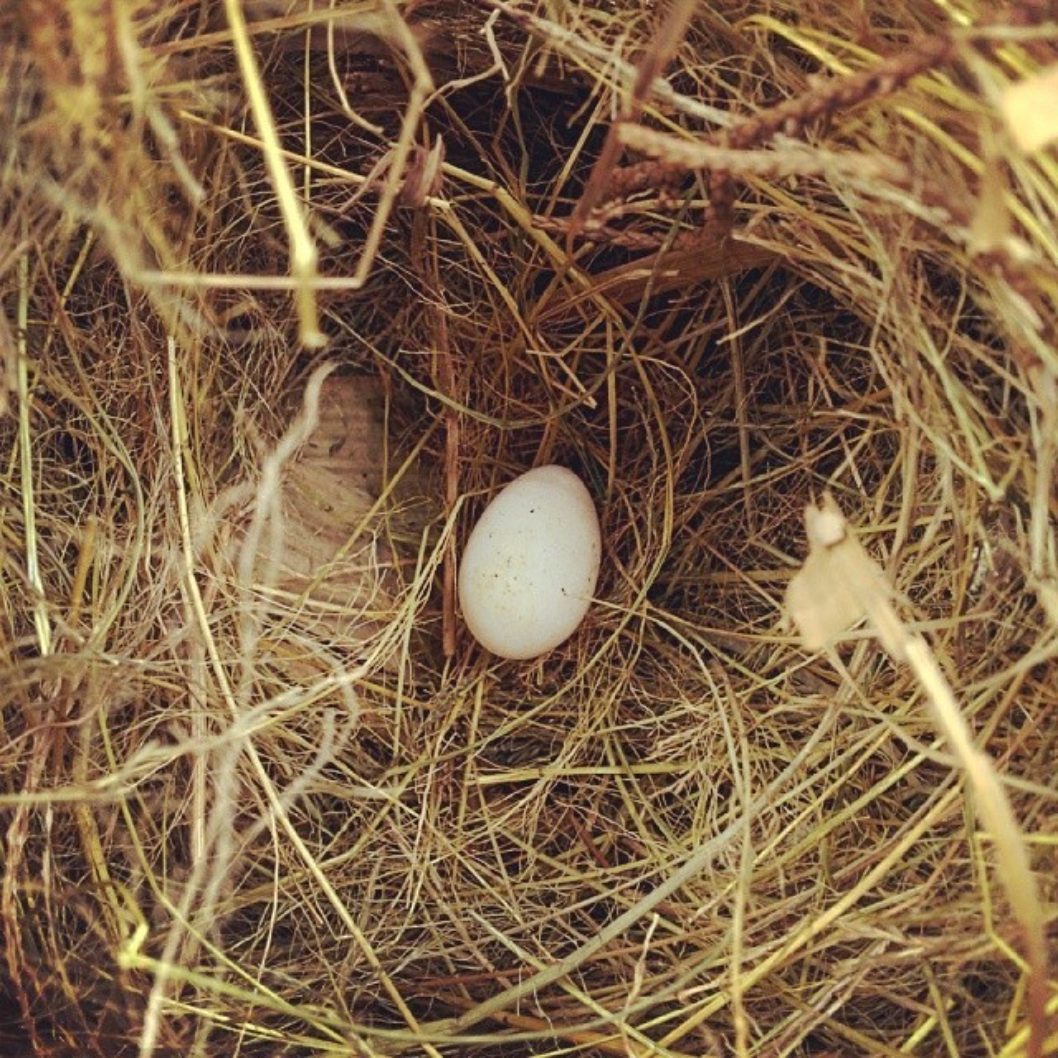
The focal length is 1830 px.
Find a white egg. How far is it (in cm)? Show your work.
Position in the image: (531, 564)
Endpoints: (501, 657), (562, 467)
Apparent span = sqrt((562 - 501)^2 + (657 - 467)^2) = 200 px
Real span ≈ 2.0 cm
Depth = focal length * real span / apparent span = 1830 * 2.0 / 200 = 18.3 cm
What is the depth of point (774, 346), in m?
0.185
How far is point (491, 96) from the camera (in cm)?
18.2
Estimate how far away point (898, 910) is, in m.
0.167
